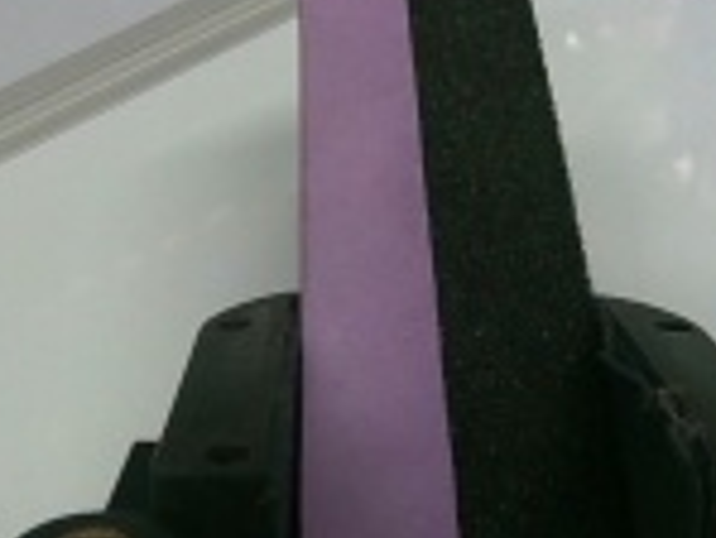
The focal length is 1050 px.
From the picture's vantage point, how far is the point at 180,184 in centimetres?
18.7

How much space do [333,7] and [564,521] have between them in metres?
0.065

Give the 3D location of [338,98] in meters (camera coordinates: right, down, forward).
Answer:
(-0.002, -0.017, 0.107)

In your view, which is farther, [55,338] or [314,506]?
[55,338]

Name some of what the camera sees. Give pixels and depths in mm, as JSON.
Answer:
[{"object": "purple-and-black eraser", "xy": [444, 353], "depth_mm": 88}]

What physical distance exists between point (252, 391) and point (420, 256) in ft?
0.070

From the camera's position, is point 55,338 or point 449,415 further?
point 55,338

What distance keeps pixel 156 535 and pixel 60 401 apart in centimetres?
9.9

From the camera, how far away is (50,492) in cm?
15.3

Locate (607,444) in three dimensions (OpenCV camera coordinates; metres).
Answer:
(0.021, 0.015, 0.086)

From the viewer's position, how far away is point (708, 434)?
7.3 cm

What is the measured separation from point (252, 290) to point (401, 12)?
6.5 cm

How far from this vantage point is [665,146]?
0.178m

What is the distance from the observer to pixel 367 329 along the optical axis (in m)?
0.089

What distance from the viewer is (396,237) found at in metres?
0.095

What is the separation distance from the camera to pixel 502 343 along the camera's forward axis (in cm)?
9.0

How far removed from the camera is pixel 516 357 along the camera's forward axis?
89 millimetres

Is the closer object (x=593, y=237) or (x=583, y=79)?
(x=593, y=237)
